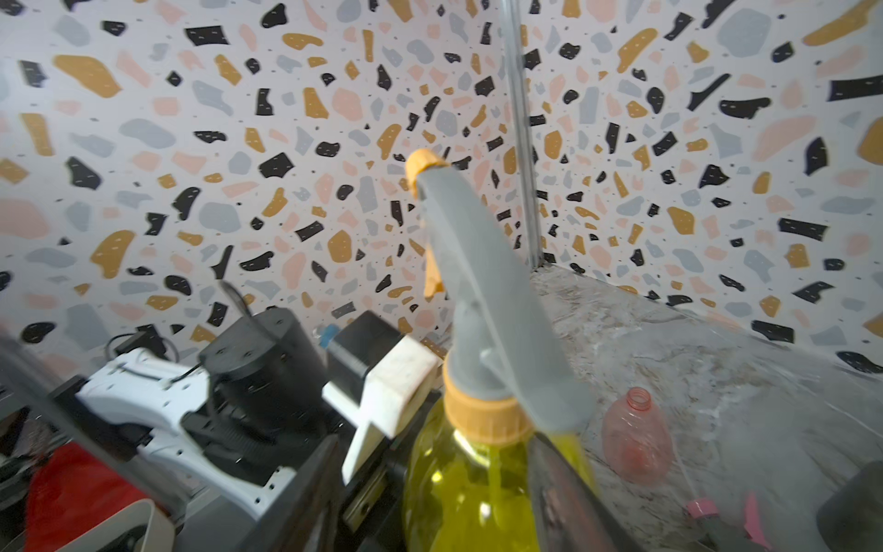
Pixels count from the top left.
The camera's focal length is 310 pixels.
Input: The yellow bottle seen at (468,492) is to the right of the end effector, true? True or false?
Output: true
Input: Checking: how far is the yellow bottle seen at (468,492) from my camera right now, in cm? Just the number.
Output: 10.3
Input: Looking through the wrist camera, do I go up or down to face the yellow bottle seen at (468,492) head-on?
Output: down
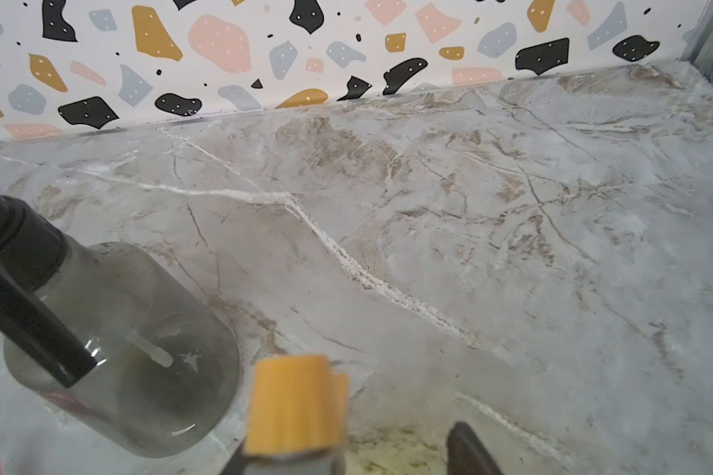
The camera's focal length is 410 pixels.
Input: The orange-collared nozzle seen at (290,419) is to the right of the end effector, true? True or false?
Output: false
Input: Checking: how far is the orange-collared nozzle seen at (290,419) from my camera right now, in cm? Just the number.
Output: 6.5
Input: Looking through the wrist camera, do I go up or down to face the orange-collared nozzle seen at (290,419) head-on?
Output: up
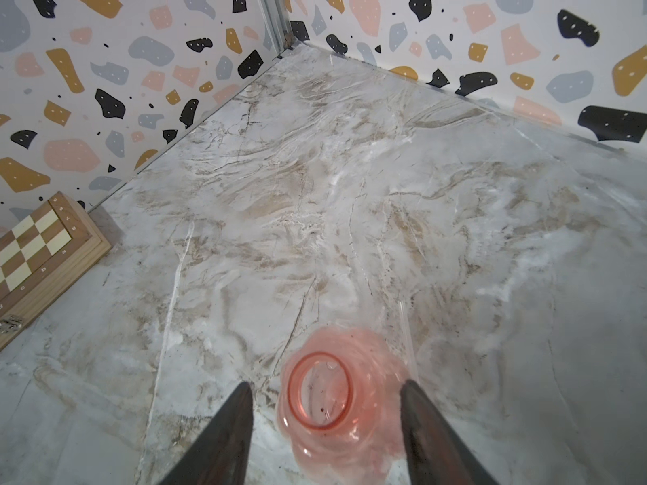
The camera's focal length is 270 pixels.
Input: The chessboard seen at (7,272) is to the right of the end effector, true? True or false?
Output: false
Input: Checking: how far is the chessboard seen at (7,272) from my camera right now, in cm? Just the number.
Output: 31.8
